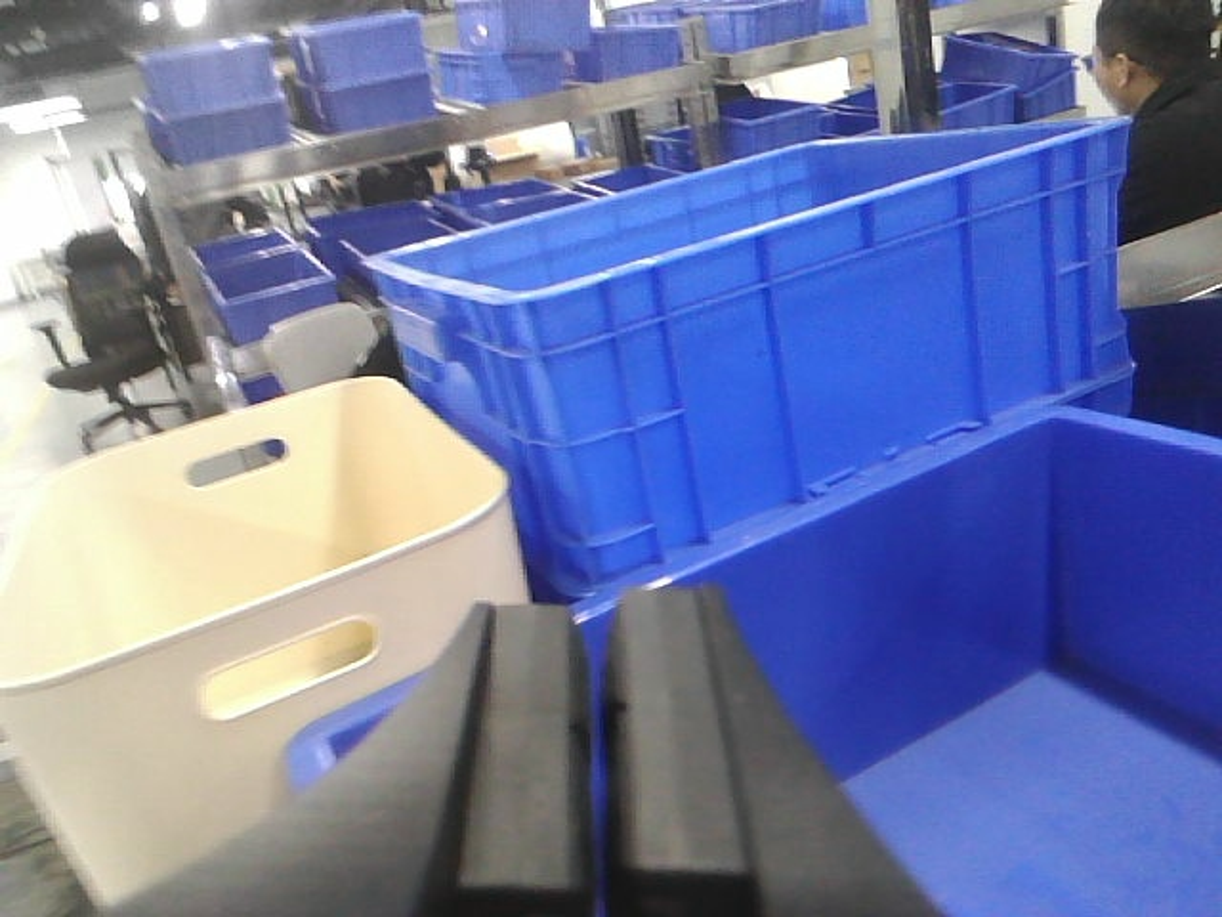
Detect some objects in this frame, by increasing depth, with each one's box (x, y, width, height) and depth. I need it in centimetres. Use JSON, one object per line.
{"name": "blue plastic bin", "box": [369, 120, 761, 476], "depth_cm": 47.9}
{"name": "blue plastic bin", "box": [575, 409, 647, 508], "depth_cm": 58.0}
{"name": "beige plastic bin", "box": [0, 378, 527, 526], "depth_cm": 72.0}

